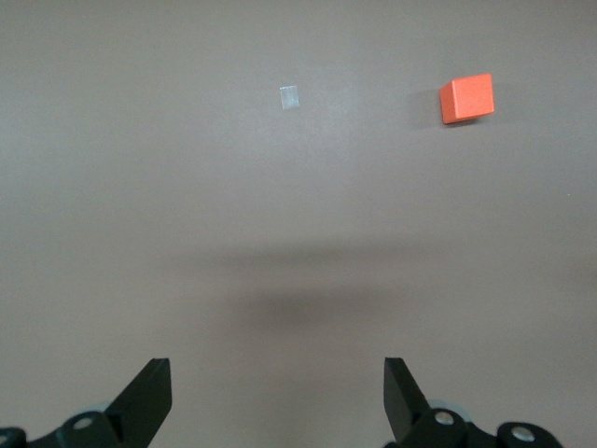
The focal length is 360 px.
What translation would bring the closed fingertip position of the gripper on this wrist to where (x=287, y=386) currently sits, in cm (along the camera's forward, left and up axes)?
(40.7, 1.1, -18.9)

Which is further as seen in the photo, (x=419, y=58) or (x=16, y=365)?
(x=16, y=365)

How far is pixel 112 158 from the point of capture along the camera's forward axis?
20.87 inches

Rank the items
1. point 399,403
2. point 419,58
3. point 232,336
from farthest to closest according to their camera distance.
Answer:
point 232,336 → point 419,58 → point 399,403

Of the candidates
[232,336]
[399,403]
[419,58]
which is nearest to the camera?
[399,403]

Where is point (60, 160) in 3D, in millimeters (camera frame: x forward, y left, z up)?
(534, 359, 101)

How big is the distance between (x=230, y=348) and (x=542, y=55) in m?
0.613

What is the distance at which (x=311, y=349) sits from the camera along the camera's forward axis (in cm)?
56.0

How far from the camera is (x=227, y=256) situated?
0.544 metres

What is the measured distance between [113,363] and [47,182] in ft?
0.985

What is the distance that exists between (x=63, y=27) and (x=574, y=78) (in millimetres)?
710

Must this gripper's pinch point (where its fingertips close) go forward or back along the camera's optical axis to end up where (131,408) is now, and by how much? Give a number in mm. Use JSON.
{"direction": "back", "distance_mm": 48}

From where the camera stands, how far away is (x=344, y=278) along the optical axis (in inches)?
21.32

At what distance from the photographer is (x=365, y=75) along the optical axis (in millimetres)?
499

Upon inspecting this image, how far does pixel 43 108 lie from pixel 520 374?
81.9 cm

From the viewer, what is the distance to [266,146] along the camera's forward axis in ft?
1.700

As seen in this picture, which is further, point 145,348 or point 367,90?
point 145,348

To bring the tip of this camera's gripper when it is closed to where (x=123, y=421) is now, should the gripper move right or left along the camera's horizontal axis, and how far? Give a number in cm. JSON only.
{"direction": "left", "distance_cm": 4.6}

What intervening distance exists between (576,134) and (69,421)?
62.6cm

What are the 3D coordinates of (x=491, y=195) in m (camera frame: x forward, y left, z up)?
(0.515, -0.272, 0.047)

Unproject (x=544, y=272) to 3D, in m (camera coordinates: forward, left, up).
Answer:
(0.527, -0.357, -0.065)

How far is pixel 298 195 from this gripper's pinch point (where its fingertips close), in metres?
0.379

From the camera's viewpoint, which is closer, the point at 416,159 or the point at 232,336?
the point at 416,159

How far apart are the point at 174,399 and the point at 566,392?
0.615 meters

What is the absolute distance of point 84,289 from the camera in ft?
1.843

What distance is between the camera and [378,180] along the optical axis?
0.519 metres

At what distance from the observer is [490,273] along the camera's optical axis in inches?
20.91
